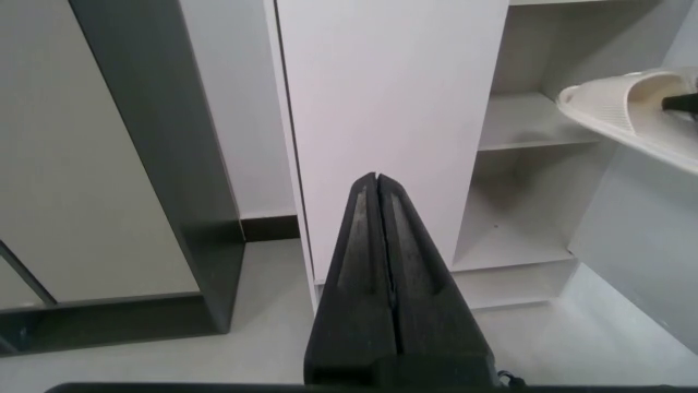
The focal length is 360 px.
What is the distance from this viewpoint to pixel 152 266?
2.268 ft

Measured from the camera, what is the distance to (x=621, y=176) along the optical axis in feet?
2.086

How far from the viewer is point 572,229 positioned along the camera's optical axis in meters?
0.764

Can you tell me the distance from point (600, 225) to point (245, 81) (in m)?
0.811

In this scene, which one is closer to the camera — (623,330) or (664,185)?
(664,185)

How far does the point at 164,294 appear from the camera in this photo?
73.6cm

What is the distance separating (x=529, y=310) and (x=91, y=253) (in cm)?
96.2

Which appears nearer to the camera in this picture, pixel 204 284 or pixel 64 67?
pixel 64 67

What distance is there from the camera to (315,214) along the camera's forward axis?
64.7 cm

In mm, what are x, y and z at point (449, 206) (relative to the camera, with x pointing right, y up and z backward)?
(186, -8, -656)

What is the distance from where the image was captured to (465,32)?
0.472 meters

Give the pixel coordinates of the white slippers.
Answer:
(632,104)

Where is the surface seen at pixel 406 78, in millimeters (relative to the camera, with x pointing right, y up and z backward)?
(81, 175, -504)

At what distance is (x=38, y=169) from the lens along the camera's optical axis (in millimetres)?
549

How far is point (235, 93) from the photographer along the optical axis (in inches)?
32.84

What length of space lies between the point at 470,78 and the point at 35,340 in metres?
1.062

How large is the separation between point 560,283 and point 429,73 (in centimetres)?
63.1
